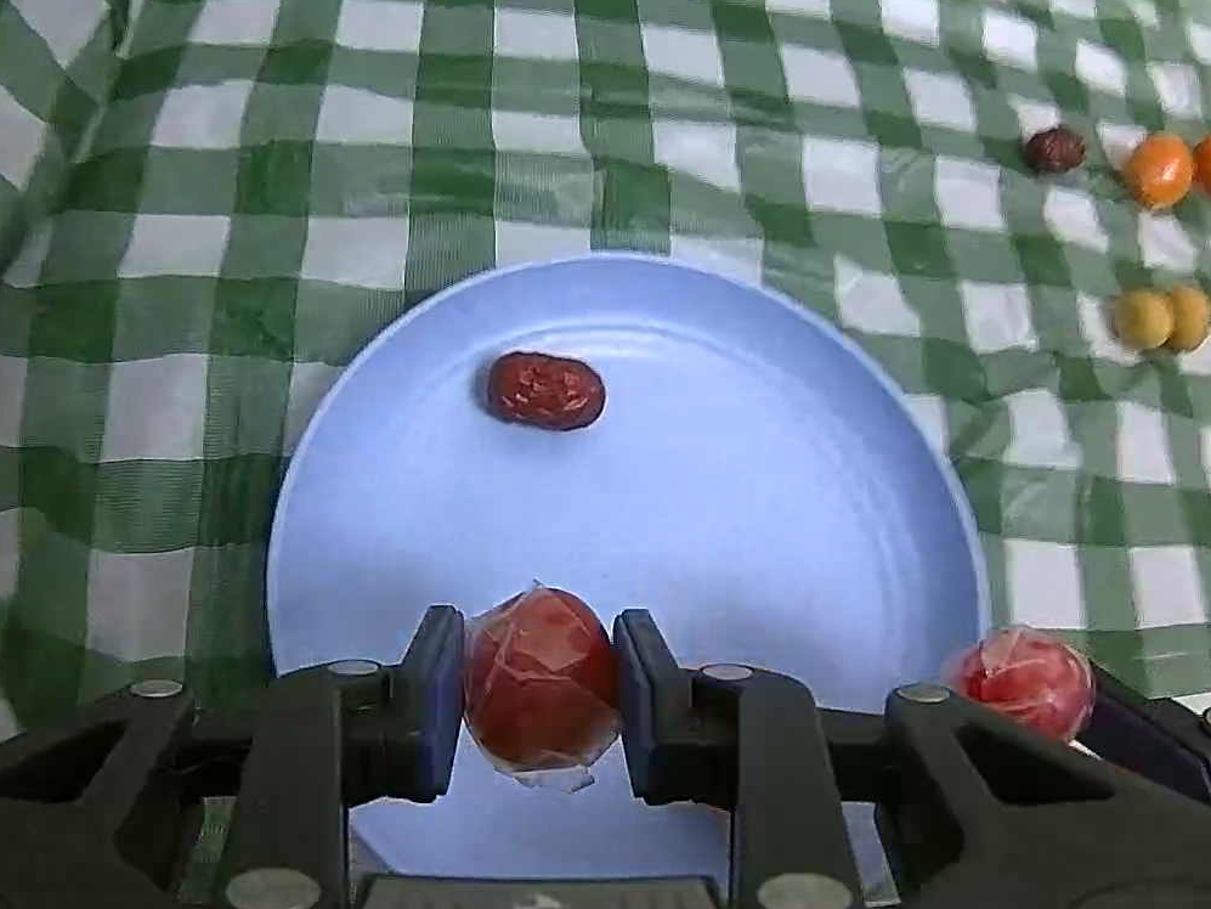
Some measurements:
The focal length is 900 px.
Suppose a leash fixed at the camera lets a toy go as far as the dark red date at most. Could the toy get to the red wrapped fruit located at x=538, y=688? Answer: yes
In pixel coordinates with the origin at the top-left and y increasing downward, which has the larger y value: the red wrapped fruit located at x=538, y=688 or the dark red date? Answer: the red wrapped fruit
